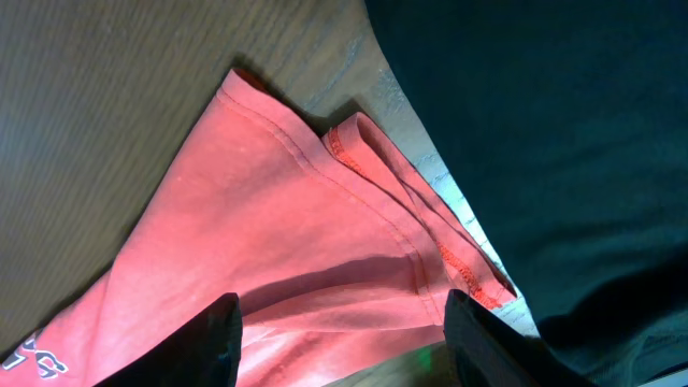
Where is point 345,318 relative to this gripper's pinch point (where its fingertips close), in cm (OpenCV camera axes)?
(0.3, 4.7, 12.9)

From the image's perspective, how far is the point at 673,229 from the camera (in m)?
0.19

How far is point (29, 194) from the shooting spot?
0.821ft

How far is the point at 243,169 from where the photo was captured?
0.21 metres

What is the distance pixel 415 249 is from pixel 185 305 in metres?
0.18

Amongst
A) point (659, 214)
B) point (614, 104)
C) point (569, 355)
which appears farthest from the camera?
point (569, 355)

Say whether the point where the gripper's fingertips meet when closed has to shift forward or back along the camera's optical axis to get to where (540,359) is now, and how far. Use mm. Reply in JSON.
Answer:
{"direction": "back", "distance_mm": 35}

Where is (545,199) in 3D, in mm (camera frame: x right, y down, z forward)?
(111, 4, 188)

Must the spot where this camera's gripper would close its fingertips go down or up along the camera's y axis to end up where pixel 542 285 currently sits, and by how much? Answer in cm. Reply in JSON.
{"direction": "down", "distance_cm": 2.2}

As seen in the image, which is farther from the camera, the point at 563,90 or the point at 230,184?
the point at 230,184

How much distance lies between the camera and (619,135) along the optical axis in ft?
0.56

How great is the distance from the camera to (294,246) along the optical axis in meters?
0.23

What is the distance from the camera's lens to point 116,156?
223 mm

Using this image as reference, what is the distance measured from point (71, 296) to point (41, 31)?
21.4 cm

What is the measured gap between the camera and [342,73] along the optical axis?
6.99 inches

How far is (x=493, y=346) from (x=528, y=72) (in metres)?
0.14

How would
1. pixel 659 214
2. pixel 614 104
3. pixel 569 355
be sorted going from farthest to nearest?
pixel 569 355 > pixel 659 214 > pixel 614 104

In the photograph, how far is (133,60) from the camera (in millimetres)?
193

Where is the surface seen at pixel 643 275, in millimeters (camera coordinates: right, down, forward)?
(174, 48, 199)

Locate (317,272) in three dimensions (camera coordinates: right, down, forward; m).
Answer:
(-0.015, 0.052, 0.225)

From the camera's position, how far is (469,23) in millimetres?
158

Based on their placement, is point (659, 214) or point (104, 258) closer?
point (659, 214)

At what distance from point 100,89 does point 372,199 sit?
0.17 metres

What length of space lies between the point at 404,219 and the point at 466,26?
0.345ft

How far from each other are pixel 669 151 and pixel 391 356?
0.21m

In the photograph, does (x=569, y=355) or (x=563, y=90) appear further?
(x=569, y=355)

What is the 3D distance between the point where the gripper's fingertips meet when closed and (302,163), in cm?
12.0
